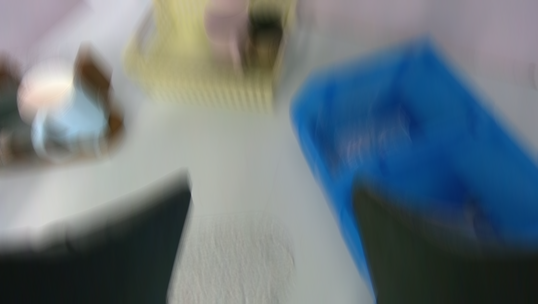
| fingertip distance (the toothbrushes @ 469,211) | 390 mm. |
